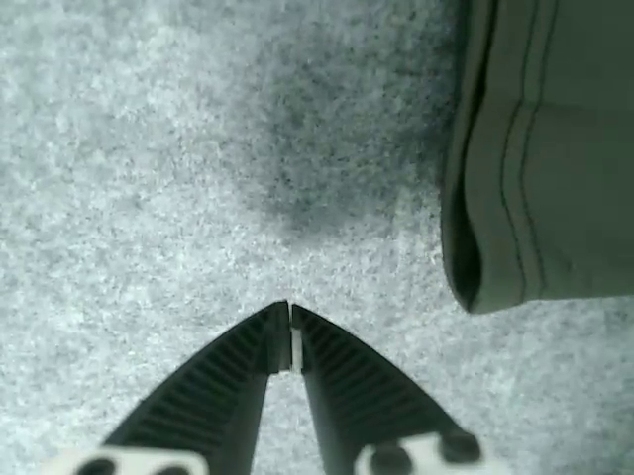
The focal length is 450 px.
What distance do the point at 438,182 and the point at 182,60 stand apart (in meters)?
0.082

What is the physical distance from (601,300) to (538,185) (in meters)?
0.056

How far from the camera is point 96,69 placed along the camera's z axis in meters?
0.119

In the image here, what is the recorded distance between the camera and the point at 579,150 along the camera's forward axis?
0.136 m

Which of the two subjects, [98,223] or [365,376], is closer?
[365,376]

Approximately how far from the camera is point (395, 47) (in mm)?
120

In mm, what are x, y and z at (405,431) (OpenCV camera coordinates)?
(17, 36, 82)

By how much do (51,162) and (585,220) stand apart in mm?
166

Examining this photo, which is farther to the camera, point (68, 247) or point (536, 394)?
point (536, 394)

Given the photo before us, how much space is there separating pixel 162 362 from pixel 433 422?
11.2 centimetres

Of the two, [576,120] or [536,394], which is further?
[536,394]

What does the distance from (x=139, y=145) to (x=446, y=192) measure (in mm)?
93

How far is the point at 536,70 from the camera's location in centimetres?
12.5

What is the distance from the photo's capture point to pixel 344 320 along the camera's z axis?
0.522ft

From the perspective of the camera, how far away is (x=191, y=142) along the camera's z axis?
129 millimetres

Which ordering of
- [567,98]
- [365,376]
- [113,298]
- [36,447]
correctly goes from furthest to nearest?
[36,447]
[113,298]
[567,98]
[365,376]

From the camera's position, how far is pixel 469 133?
132 millimetres

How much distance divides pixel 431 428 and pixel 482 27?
0.100m

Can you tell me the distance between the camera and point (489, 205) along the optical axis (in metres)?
0.141

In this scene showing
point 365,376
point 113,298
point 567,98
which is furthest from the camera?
point 113,298

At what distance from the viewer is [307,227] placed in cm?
14.3

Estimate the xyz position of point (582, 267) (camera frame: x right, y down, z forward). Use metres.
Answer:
(0.089, 0.010, 0.149)

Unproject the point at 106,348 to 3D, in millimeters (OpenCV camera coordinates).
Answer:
(-74, 39, 160)
